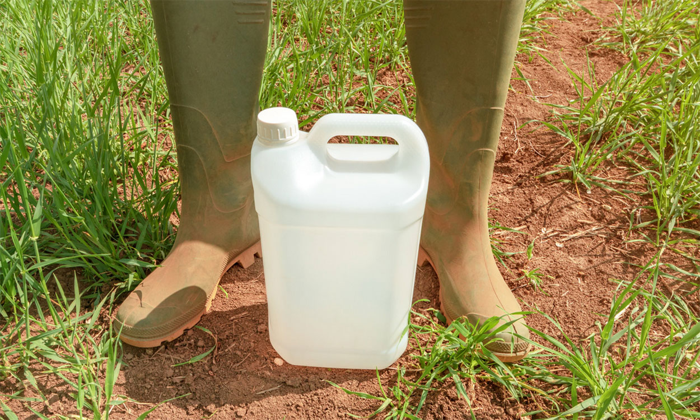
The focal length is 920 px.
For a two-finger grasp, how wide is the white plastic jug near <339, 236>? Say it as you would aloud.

One hundred sixty-five millimetres

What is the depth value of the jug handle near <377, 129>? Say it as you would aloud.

Nine hundred forty-seven millimetres

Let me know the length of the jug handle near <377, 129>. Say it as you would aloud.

One hundred twenty millimetres

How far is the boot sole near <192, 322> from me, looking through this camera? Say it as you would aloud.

One thousand one hundred twenty-two millimetres

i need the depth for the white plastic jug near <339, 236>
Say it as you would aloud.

Nine hundred fifty-nine millimetres

